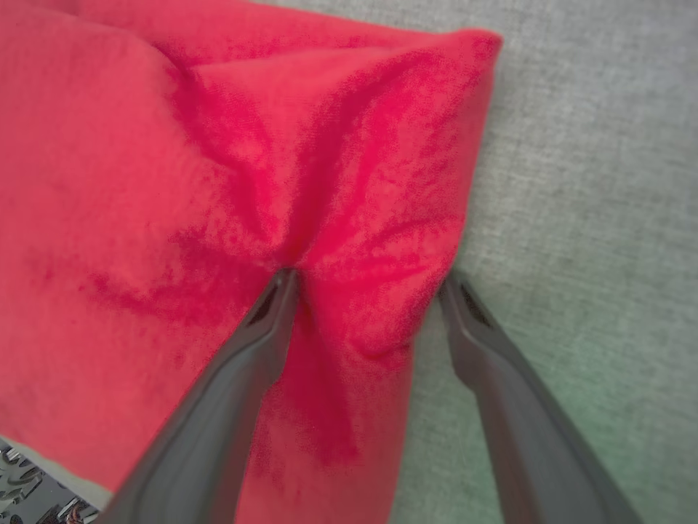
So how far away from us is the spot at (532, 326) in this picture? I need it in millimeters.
88 millimeters or so.
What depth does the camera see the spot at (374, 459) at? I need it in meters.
0.101 meters, roughly.
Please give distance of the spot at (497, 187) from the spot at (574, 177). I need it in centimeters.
Looks like 1.8 centimeters.
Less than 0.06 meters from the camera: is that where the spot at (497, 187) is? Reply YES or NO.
NO.
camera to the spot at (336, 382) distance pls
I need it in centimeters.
Roughly 10.2 centimeters.
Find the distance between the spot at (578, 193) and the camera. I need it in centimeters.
8.5 centimeters from the camera.
